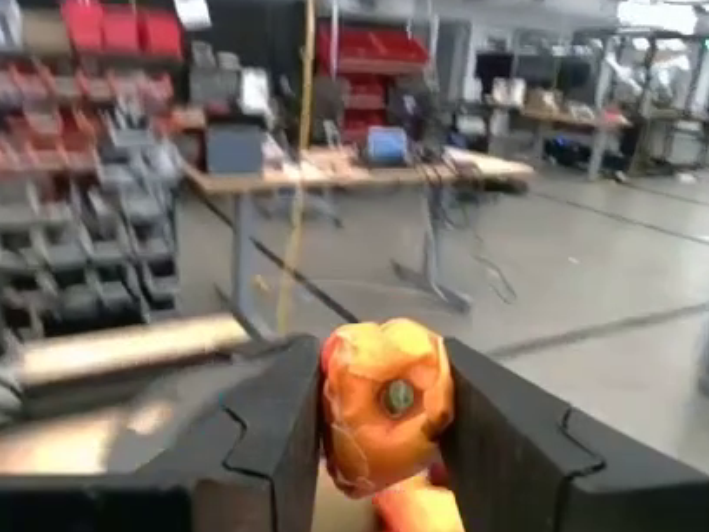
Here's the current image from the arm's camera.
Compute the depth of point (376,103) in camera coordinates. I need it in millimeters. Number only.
4430
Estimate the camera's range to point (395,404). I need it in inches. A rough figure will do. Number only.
4
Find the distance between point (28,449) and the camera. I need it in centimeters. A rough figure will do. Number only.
54
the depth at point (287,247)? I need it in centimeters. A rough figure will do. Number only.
357
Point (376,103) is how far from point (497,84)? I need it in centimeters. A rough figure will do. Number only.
144
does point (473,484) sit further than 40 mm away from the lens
Yes
